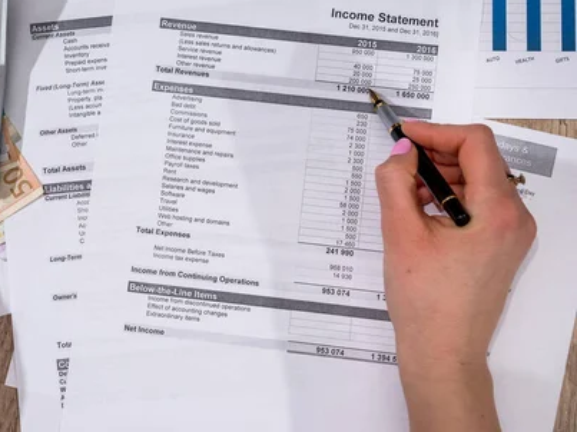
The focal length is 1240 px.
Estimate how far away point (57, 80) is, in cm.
82.6
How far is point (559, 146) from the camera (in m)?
0.817
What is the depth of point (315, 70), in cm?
82.0
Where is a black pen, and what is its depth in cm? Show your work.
Pixel: (424, 165)
Edge pixels: (368, 89), (466, 223)
Size in pixels = √((466 - 368)² + (223 - 89)²) = 166 px
Real size ≈ 10.1 cm
Depth = focal length × real size / size in pixels = 1240 × 10.1 / 166 = 75.4 cm
